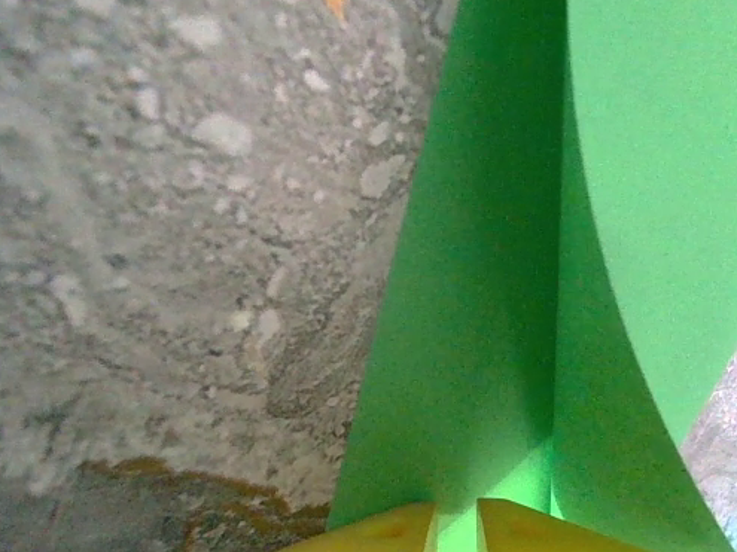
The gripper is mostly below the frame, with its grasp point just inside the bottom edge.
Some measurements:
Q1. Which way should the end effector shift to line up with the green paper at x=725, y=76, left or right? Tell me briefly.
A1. Confirmed: right.

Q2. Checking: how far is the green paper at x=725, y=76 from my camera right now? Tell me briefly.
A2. Looks like 8.9 cm.

